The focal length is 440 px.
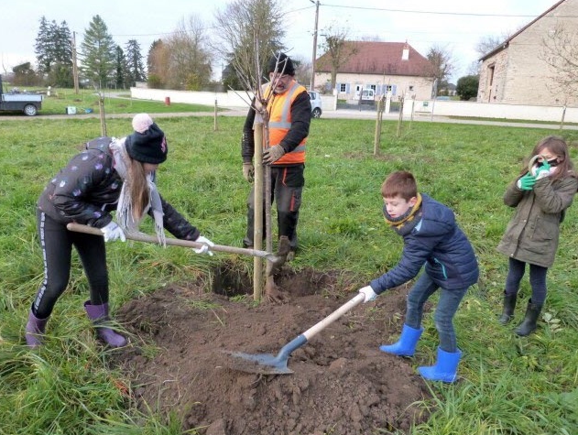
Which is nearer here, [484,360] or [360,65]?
[484,360]

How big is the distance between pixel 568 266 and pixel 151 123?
4.01m

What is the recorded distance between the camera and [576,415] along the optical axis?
2.29 meters

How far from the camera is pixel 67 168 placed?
235 cm

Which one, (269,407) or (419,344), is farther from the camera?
(419,344)

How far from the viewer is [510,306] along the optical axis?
338 cm

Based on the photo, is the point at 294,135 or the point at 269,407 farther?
the point at 294,135

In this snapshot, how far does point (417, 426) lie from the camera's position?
7.37ft

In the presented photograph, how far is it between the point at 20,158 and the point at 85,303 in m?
5.99

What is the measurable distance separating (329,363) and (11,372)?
1.90 m

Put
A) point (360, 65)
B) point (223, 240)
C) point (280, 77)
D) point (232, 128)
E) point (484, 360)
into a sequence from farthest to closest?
point (360, 65) → point (232, 128) → point (223, 240) → point (280, 77) → point (484, 360)

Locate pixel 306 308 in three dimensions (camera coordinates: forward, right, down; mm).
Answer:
(3513, 139, 724)

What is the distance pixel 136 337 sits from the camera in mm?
2964

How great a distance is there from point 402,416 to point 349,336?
0.82m

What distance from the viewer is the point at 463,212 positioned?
582 centimetres

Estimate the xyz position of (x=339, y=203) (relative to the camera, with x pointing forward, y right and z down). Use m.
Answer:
(5.88, 0.67, -0.18)

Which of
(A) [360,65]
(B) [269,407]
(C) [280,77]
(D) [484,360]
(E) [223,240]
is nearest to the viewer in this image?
(B) [269,407]

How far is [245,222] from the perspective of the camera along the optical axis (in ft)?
16.4

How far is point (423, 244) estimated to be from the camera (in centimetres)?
238

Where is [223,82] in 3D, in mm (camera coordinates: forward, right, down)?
(37419, -5535, -11456)

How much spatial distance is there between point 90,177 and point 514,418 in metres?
2.55

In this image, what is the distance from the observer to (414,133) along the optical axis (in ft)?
47.1

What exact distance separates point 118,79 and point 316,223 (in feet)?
175
